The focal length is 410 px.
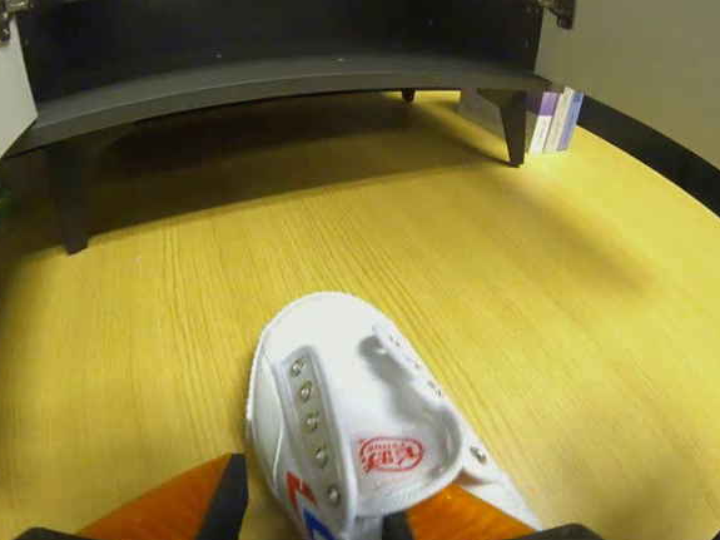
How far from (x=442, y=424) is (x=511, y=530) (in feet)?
0.190

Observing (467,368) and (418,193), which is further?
(418,193)

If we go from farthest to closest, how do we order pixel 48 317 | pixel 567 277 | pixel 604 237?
1. pixel 604 237
2. pixel 567 277
3. pixel 48 317

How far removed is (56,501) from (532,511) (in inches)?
9.84

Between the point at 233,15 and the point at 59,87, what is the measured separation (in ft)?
0.804

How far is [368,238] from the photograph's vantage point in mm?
308

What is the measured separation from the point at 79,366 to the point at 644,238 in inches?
20.56

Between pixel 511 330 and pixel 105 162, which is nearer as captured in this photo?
pixel 511 330

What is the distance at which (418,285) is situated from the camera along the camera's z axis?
275mm

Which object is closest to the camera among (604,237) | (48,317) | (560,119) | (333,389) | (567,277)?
(333,389)

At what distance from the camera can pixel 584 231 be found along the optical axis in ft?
1.145

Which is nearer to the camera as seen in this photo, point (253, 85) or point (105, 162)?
point (253, 85)

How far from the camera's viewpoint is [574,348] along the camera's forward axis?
0.799 feet

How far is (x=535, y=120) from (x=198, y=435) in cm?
50.2

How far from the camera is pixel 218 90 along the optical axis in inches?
8.80

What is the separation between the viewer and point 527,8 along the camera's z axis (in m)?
0.307

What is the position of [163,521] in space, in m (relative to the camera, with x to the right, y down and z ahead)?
(-0.051, 0.080, 0.080)

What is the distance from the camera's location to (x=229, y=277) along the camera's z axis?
26.5cm

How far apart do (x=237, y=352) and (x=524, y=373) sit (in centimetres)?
17.5

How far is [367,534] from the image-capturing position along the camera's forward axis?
0.322 ft

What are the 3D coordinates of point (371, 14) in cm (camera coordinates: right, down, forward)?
(3.2, -40.1, 45.2)

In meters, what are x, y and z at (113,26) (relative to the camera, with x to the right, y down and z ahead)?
(-0.280, -0.340, 0.328)

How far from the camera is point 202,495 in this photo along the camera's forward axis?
100mm
